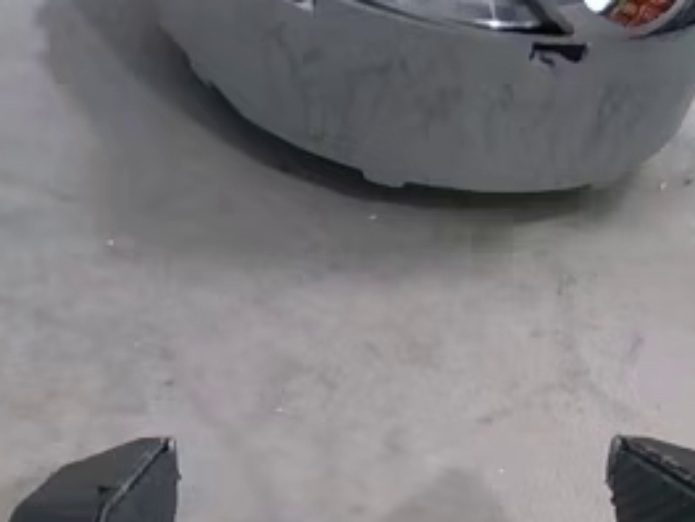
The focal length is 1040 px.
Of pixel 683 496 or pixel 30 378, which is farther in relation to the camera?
pixel 30 378

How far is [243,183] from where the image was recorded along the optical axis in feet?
0.541

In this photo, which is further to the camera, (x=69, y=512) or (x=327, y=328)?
(x=327, y=328)

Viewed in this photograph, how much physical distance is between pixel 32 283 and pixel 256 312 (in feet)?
0.101

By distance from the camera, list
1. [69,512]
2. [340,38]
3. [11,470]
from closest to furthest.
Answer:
[69,512]
[11,470]
[340,38]

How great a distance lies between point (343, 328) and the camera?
146 millimetres

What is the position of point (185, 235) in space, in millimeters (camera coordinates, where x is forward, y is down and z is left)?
(154, -3, 24)

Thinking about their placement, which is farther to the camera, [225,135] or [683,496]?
[225,135]

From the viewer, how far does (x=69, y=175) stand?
0.519 ft

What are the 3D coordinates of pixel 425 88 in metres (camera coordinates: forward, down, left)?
(0.154, -0.024, -0.011)

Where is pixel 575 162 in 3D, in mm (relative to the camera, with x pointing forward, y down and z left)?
(167, -15, -35)

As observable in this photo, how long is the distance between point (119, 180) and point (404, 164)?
0.043m

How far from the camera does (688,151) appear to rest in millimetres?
194

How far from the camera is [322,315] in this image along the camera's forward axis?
0.147 m

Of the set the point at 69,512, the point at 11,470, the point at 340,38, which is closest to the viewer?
the point at 69,512

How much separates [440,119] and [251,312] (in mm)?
40

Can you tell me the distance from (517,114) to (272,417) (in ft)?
0.195

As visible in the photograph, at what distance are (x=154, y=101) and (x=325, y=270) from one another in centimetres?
4.5

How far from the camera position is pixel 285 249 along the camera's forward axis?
15.6 cm

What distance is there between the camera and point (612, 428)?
14.0 centimetres

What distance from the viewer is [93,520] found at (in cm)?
8.0

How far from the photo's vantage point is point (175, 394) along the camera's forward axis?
5.18 inches

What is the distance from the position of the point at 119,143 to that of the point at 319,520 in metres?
0.074
